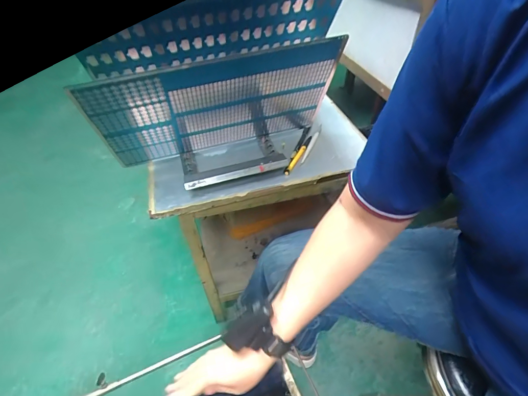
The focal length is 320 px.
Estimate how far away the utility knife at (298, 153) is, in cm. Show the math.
Edge pixels: (311, 136), (284, 174)
Actual span parallel to the image plane ≈ 9.7 cm
Span in pixels = sqrt((311 - 284)^2 + (174 - 136)^2) = 47 px
Depth = focal length * actual span / span in pixels = 320 * 9.7 / 47 = 66.0 cm
